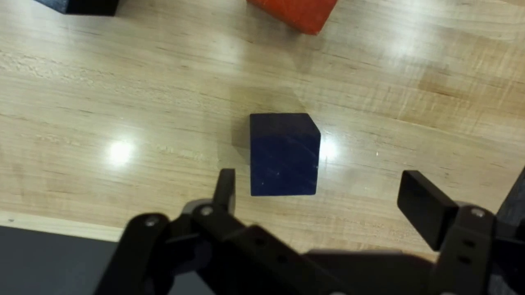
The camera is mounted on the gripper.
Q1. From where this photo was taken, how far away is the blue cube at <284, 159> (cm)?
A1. I'd say 22.0 cm.

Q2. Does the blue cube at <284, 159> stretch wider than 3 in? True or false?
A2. False

